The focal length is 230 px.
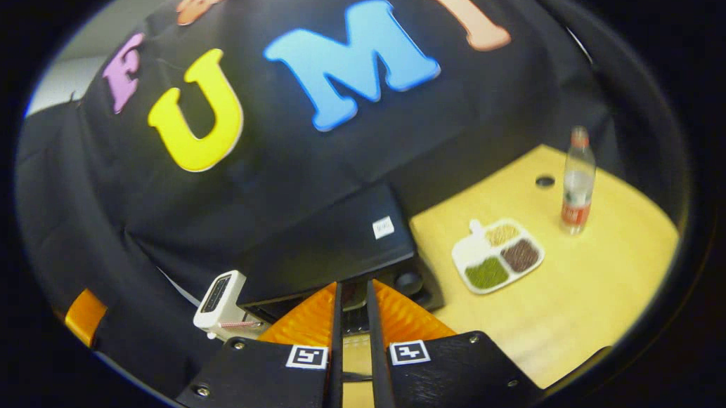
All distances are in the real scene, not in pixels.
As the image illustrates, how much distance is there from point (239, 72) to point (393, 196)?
1.642 ft

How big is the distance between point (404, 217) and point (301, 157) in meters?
0.309

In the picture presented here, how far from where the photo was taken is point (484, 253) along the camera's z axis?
40.5cm

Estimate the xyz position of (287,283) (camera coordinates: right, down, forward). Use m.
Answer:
(-0.125, 0.153, 0.343)

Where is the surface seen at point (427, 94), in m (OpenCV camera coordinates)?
(0.161, -0.294, 0.467)

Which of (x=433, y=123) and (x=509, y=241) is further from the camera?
(x=433, y=123)

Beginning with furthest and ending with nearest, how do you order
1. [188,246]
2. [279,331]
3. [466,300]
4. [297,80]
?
[188,246] > [297,80] > [466,300] > [279,331]

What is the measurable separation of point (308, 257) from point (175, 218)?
0.510 meters

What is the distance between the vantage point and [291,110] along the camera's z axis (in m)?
0.465

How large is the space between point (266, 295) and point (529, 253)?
49.2cm

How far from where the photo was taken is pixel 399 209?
389 millimetres

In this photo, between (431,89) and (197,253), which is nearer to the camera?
(431,89)

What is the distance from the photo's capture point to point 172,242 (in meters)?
0.537

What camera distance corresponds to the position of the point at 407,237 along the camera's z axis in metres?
0.312

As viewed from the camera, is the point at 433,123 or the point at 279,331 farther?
the point at 433,123

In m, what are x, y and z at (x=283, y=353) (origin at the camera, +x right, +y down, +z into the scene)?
(-0.029, 0.067, 0.065)

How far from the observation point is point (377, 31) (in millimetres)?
381

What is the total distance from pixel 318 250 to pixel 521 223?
17.46 inches

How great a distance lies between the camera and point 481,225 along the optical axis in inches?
19.31

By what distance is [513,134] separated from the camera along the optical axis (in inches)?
20.53

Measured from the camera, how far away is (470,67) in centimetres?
42.9

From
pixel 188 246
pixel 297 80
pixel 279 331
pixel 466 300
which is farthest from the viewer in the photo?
pixel 188 246

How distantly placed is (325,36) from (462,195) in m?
0.610
